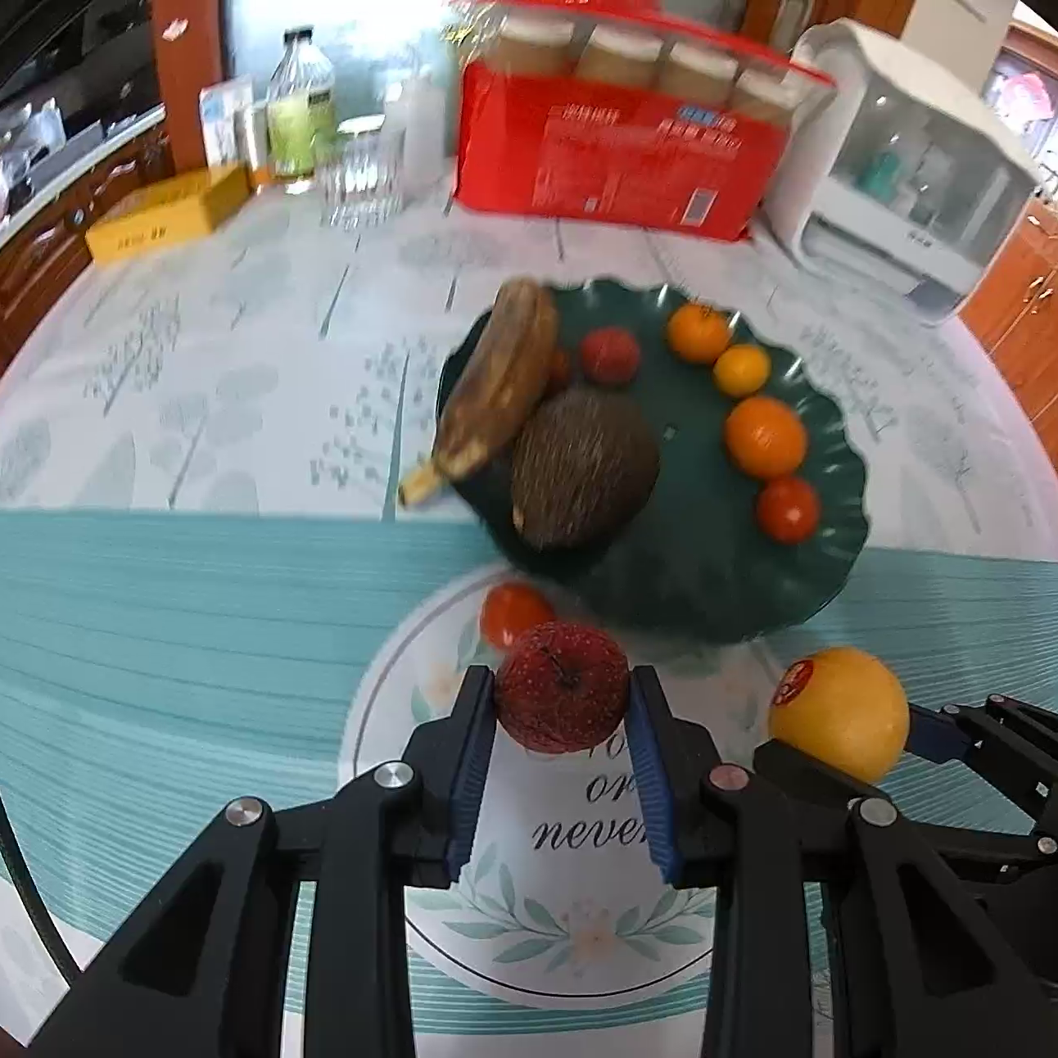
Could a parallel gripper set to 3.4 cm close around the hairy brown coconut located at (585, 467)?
no

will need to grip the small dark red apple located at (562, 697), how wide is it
3.1 cm wide.

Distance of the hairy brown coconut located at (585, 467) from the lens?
18.8 cm from the camera.

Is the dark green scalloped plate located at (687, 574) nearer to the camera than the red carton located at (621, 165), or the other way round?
I'd say the dark green scalloped plate.

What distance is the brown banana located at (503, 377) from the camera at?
Maybe 19.5 cm.

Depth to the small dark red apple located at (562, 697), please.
Looks like 10.8 cm.

